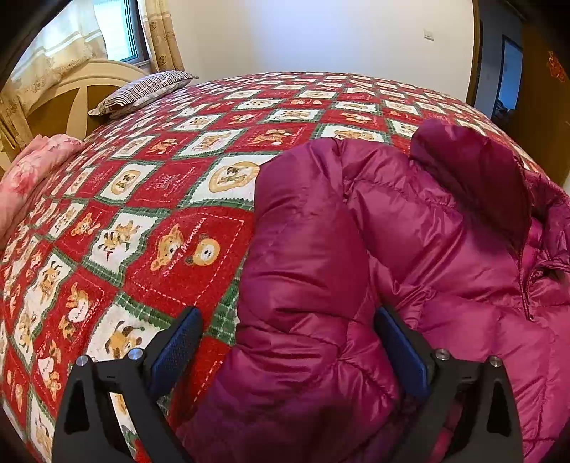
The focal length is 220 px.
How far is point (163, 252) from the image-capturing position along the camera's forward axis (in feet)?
0.491

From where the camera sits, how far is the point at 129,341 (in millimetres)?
105

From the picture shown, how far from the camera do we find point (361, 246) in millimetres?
107

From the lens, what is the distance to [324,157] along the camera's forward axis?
0.130 m

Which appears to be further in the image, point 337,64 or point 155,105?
point 337,64

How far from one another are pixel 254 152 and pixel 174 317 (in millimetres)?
186

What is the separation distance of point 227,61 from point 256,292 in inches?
85.54

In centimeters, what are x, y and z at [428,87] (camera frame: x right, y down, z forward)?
(119.1, -133.9, 119.7)

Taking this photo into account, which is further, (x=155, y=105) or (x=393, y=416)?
(x=155, y=105)

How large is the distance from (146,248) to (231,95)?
0.512 m

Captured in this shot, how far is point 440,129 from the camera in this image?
119mm

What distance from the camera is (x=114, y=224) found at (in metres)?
0.184

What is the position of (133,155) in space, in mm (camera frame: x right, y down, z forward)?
(-270, -156, 290)

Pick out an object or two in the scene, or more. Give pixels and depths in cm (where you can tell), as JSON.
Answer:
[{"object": "red patterned bedspread", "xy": [185, 199], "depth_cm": 19.0}, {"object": "wooden headboard", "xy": [68, 95]}, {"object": "striped pillow", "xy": [142, 90], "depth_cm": 72.7}, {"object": "pink blanket", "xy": [29, 174]}]

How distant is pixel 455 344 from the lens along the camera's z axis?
70mm

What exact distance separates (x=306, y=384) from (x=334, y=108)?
1.312 ft

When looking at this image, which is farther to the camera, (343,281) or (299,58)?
(299,58)

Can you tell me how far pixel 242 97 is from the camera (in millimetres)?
439
